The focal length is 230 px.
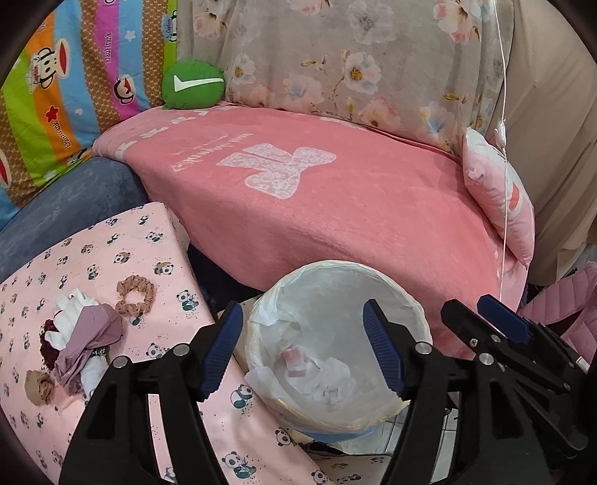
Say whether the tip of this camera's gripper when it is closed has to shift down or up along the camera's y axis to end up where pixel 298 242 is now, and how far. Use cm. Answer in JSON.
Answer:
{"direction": "up", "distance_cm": 3.9}

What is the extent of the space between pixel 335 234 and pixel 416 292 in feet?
0.542

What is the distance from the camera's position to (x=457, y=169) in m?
0.665

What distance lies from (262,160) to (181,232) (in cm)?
28.2

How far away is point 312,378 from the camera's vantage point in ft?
1.366

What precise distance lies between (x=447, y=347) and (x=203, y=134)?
2.861 feet

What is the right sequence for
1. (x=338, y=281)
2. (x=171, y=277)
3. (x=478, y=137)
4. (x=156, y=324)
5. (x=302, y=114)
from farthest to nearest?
(x=302, y=114) → (x=478, y=137) → (x=338, y=281) → (x=171, y=277) → (x=156, y=324)

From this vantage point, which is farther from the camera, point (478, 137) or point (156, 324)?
point (478, 137)

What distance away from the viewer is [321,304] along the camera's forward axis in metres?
0.410

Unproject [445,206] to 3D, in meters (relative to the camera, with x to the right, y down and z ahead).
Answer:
(0.341, -0.092, 0.472)

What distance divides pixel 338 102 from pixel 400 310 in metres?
0.843

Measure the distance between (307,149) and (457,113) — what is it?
60.1 centimetres

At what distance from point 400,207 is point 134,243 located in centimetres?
53.2

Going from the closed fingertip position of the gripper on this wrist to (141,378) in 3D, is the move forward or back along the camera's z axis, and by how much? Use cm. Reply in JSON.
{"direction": "back", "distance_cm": 7.0}

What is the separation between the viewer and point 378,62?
0.614 metres

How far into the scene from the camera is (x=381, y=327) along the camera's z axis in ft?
0.308

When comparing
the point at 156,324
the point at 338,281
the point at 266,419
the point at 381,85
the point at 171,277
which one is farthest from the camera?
the point at 381,85

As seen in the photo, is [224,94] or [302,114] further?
[224,94]

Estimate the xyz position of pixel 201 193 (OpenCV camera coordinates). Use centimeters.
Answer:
(-21.6, -10.8, 44.2)

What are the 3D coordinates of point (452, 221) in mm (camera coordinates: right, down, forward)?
(332, -51, 436)

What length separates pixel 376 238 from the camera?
37.1cm

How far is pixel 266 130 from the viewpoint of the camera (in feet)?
2.238

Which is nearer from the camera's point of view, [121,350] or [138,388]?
[138,388]

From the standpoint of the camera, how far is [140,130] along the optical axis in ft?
2.177

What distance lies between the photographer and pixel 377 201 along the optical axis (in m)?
0.451

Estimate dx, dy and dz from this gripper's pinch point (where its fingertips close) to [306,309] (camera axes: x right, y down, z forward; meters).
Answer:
(0.004, 0.082, 0.273)

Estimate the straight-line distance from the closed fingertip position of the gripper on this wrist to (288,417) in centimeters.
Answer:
17.2
